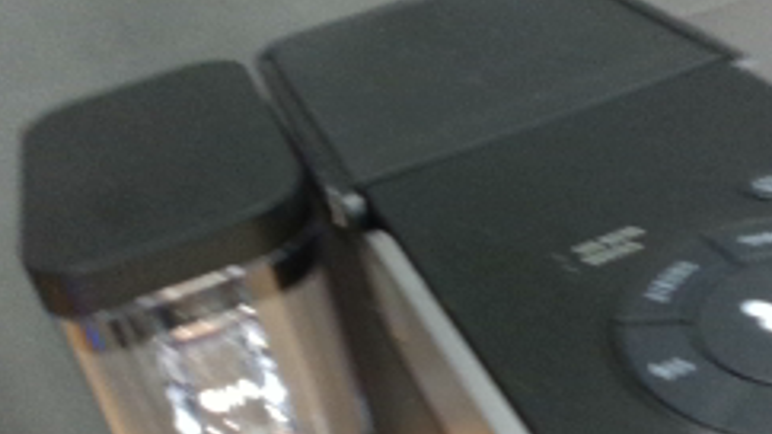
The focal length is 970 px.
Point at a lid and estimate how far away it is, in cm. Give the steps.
Pixel: (164, 180)
Opposite edges: (22, 228), (285, 140)
Apparent size = √((285 - 22)² + (228 - 140)²) = 277 px
Real size ≈ 7.5 cm
Depth = focal length · real size / apparent size = 970 · 7.5 / 277 = 26.3 cm
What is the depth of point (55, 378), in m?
0.521
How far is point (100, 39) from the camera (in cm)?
46.2
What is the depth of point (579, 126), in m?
0.255
